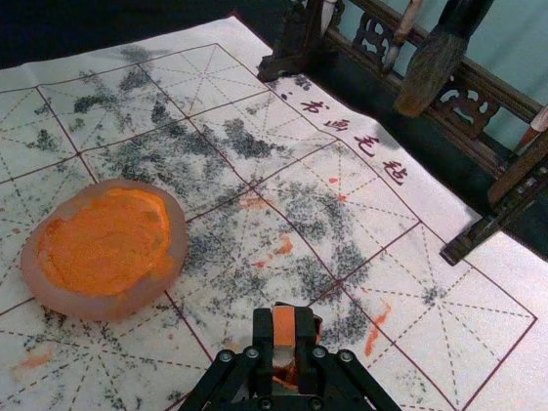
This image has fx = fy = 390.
Of the small orange-ended block at (285, 329) and the point at (453, 228), the one with the larger depth is the point at (453, 228).
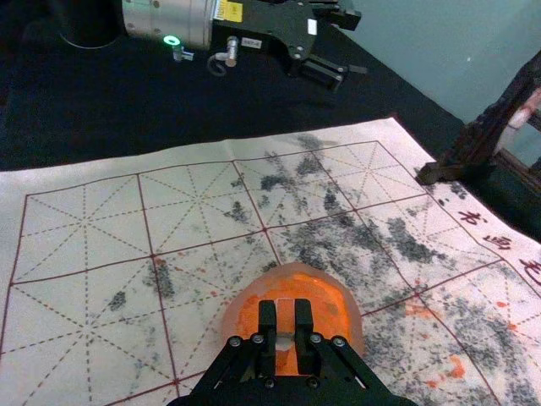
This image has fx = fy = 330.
Of the point at (202, 266) and the small block at (285, 318), the one with the larger depth is the point at (202, 266).
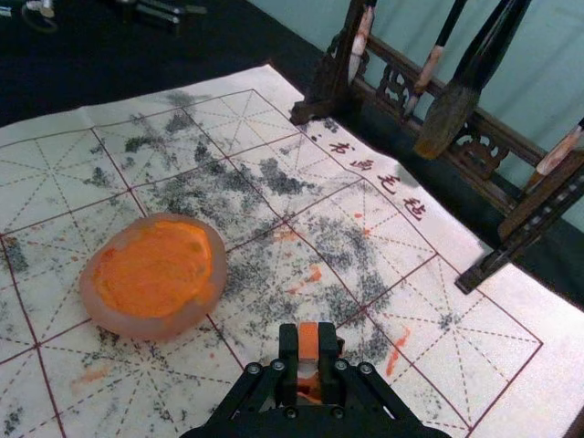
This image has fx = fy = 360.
Of the point at (440, 421) and the block at (309, 338), the one with the larger depth is the point at (440, 421).
